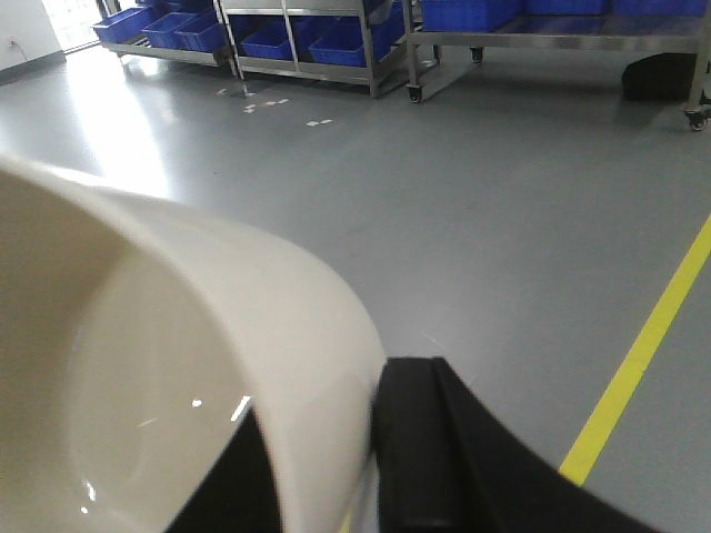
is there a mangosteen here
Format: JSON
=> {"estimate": false}
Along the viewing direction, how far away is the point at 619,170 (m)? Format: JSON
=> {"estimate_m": 2.09}
